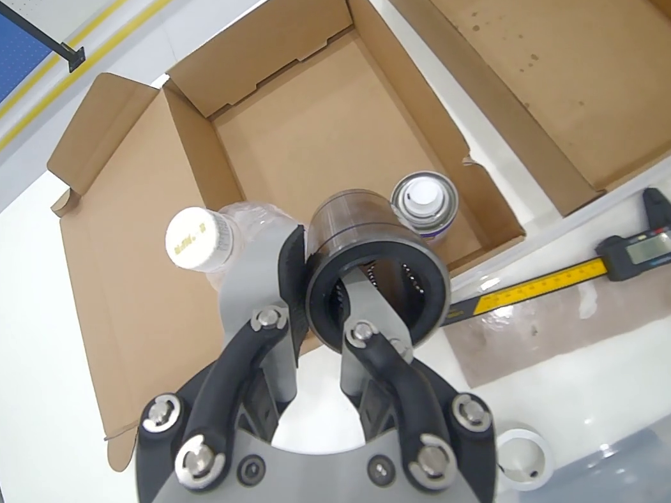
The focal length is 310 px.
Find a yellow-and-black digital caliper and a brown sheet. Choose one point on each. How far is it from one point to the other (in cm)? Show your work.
Yellow-and-black digital caliper: at (578, 274), depth ≈ 24.3 cm
Brown sheet: at (578, 322), depth ≈ 24.5 cm
Difference in the image plane ≈ 4.0 cm
Depth difference = 24.5 - 24.3 = 0.2 cm
Distance = √(difference in the image plane² + depth difference²) = √(4.0² + 0.2²) = 4.0 cm
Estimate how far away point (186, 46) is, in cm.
154.4
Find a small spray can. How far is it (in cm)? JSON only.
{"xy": [425, 202], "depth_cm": 18.1}
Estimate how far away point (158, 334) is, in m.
0.315
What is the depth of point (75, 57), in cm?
176.4
